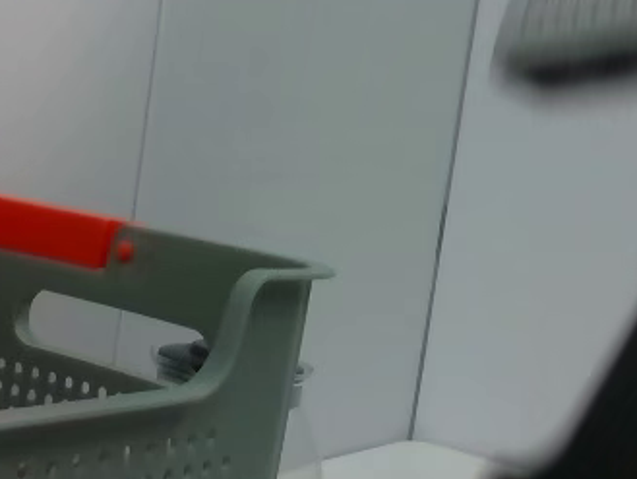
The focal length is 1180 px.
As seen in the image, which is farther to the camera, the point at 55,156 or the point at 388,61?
the point at 388,61

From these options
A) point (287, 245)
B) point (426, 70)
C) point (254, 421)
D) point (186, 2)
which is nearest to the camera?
point (254, 421)

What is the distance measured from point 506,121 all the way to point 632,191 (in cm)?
12.4

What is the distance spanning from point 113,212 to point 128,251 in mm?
195

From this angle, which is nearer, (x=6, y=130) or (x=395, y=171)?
(x=6, y=130)

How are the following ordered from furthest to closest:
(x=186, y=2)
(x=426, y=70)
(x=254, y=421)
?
(x=426, y=70) → (x=186, y=2) → (x=254, y=421)

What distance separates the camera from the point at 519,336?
1.006m

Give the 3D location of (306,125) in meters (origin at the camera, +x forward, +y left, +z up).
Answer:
(0.848, 0.008, 0.083)

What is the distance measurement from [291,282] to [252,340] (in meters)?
0.029

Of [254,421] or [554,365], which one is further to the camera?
[554,365]

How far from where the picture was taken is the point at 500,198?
102.1 centimetres

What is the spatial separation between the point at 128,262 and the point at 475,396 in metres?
0.577

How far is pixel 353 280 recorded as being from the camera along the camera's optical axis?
36.66 inches

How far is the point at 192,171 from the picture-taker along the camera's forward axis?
748 millimetres

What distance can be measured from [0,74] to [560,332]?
1.809ft

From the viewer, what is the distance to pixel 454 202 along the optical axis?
40.96 inches

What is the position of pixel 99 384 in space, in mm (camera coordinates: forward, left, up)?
(507, 95, -63)

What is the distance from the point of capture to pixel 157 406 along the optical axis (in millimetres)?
339

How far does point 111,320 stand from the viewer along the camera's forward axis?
2.300 feet

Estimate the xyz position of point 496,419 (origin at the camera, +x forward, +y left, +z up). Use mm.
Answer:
(1013, -151, -153)

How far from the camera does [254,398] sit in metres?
0.396

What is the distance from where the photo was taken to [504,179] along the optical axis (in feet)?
3.344

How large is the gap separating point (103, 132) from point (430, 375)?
466 millimetres
